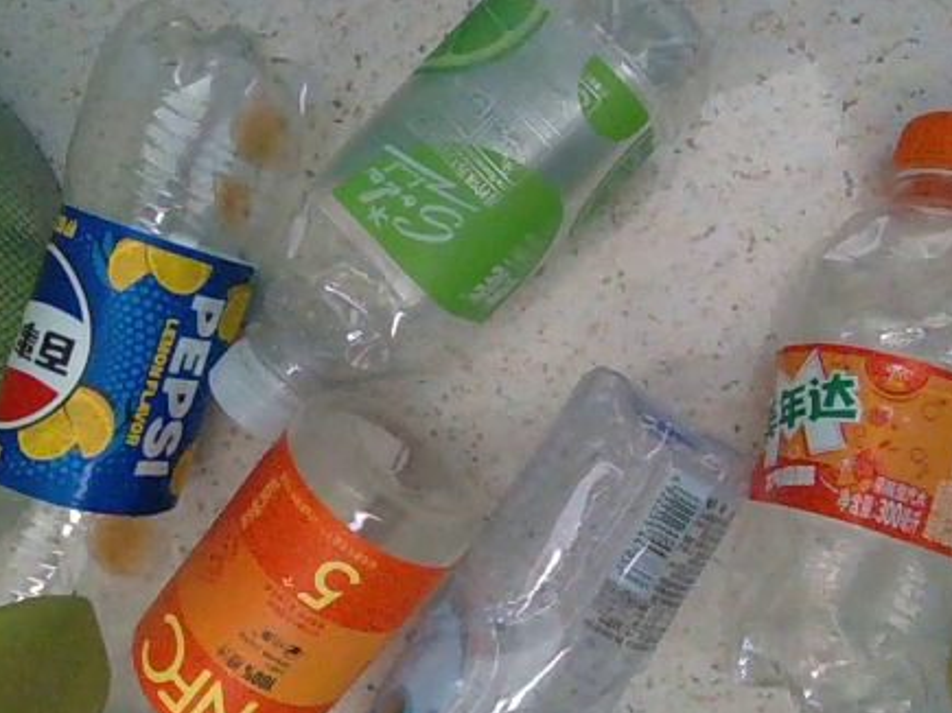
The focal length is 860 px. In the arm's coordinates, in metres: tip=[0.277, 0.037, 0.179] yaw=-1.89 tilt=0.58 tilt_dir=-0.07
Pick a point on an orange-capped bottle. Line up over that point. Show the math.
Orange-capped bottle: pixel (891, 421)
Spot straight below the gripper: (600, 506)
Offset right in the picture ≈ 0.068 m
Offset up in the picture ≈ 0.020 m
Picture right, in the arm's axes = (cos(yaw), sin(yaw)) = (cos(-1.89), sin(-1.89)) = (-0.314, -0.949)
Picture up, in the arm's axes = (-sin(yaw), cos(yaw)) = (0.949, -0.314)
Move = offset right * picture right + offset up * picture up = 0.068 * (-0.314, -0.949) + 0.020 * (0.949, -0.314) = (-0.002, -0.071) m
New position = tip + move = (0.277, 0.037) + (-0.002, -0.071) = (0.275, -0.034) m
Distance to move = sqrt((-0.002)^2 + (-0.071)^2) = 0.071 m
Lined up before the move (within 0.02 m)? 0.071 >= 0.02, so no
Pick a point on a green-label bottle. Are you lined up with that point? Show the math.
Green-label bottle: pixel (486, 202)
Spot straight below the gripper: (600, 506)
Offset right in the picture ≈ -0.026 m
Offset up in the picture ≈ 0.075 m
Picture right, in the arm's axes = (cos(yaw), sin(yaw)) = (cos(-1.89), sin(-1.89)) = (-0.314, -0.949)
Picture up, in the arm's axes = (-sin(yaw), cos(yaw)) = (0.949, -0.314)
Move = offset right * picture right + offset up * picture up = -0.026 * (-0.314, -0.949) + 0.075 * (0.949, -0.314) = (0.079, 0.001) m
New position = tip + move = (0.277, 0.037) + (0.079, 0.001) = (0.356, 0.038) m
Distance to move = sqrt(0.079^2 + 0.001^2) = 0.079 m
Lined up (within 0.02 m)? 0.079 >= 0.02, so no
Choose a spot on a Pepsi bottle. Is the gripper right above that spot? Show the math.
Pepsi bottle: pixel (114, 355)
Spot straight below the gripper: (600, 506)
Offset right in the picture ≈ -0.128 m
Offset up in the picture ≈ 0.039 m
Picture right, in the arm's axes = (cos(yaw), sin(yaw)) = (cos(-1.89), sin(-1.89)) = (-0.314, -0.949)
Picture up, in the arm's axes = (-sin(yaw), cos(yaw)) = (0.949, -0.314)
Move = offset right * picture right + offset up * picture up = -0.128 * (-0.314, -0.949) + 0.039 * (0.949, -0.314) = (0.077, 0.109) m
New position = tip + move = (0.277, 0.037) + (0.077, 0.109) = (0.354, 0.146) m
Distance to move = sqrt(0.077^2 + 0.109^2) = 0.133 m
Lined up (within 0.02 m)? 0.133 >= 0.02, so no
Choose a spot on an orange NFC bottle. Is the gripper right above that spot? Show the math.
Orange NFC bottle: pixel (279, 606)
Spot straight below the gripper: (600, 506)
Offset right in the picture ≈ -0.078 m
Offset up in the picture ≈ -0.024 m
Picture right, in the arm's axes = (cos(yaw), sin(yaw)) = (cos(-1.89), sin(-1.89)) = (-0.314, -0.949)
Picture up, in the arm's axes = (-sin(yaw), cos(yaw)) = (0.949, -0.314)
Move = offset right * picture right + offset up * picture up = -0.078 * (-0.314, -0.949) + (-0.024) * (0.949, -0.314) = (0.002, 0.082) m
New position = tip + move = (0.277, 0.037) + (0.002, 0.082) = (0.279, 0.119) m
Distance to move = sqrt(0.002^2 + 0.082^2) = 0.082 m
Lined up (within 0.02 m)? 0.082 >= 0.02, so no
